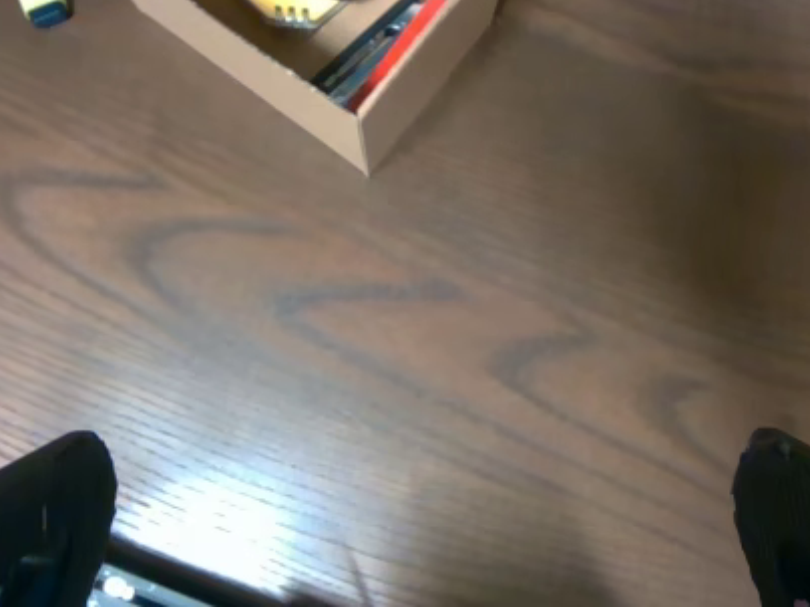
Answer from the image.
- viewer distance to the yellow-tipped dark marker at [43, 1]: 40.9 centimeters.
- the yellow-tipped dark marker at [43, 1] side relative to gripper (left/right): Left.
